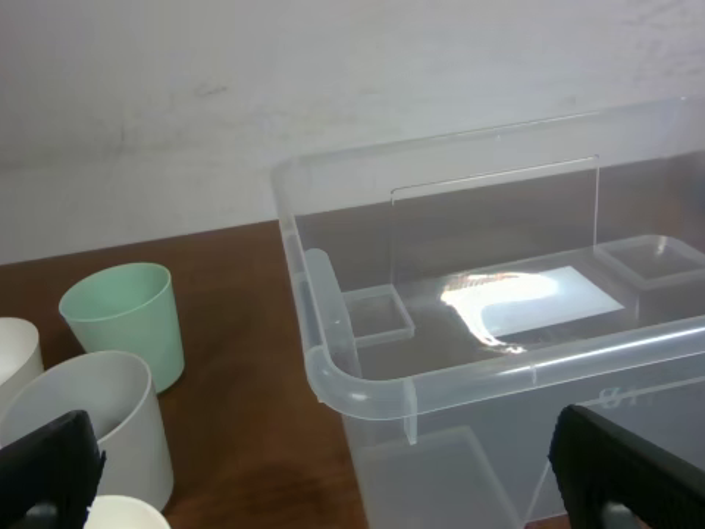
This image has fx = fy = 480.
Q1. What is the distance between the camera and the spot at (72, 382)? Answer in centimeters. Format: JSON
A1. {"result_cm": 27}

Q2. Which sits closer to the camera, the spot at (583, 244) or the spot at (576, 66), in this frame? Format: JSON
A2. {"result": "spot at (583, 244)"}

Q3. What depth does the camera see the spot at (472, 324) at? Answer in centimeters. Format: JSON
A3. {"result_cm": 39}

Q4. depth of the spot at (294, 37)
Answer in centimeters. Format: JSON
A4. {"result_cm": 53}

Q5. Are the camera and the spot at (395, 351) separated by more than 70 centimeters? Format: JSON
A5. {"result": false}

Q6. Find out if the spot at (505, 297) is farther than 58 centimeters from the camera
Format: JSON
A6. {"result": false}

